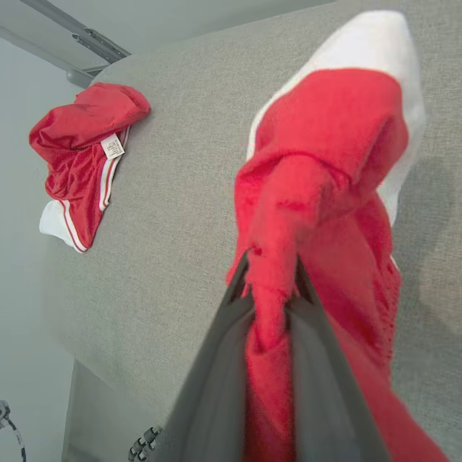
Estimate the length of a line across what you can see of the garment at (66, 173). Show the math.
Actual span: about 26.7 cm
Edge pixels: (41, 232), (106, 83)
Span in the image = sqrt((106 - 41)^2 + (232 - 83)^2) = 163 px
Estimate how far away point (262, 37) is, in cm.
36.8
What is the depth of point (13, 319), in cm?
83.6
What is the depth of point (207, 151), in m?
0.361
